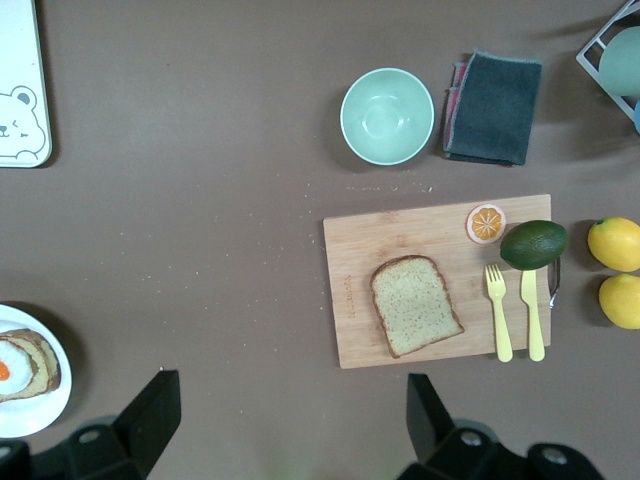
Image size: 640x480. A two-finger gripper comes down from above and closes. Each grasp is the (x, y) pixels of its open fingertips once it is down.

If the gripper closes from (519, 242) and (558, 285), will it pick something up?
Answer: No

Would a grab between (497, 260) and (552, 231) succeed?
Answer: No

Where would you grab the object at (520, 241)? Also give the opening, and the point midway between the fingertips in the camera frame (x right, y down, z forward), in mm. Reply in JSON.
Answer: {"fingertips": [[512, 218], [547, 267]], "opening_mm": 88, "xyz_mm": [286, 2, 530]}

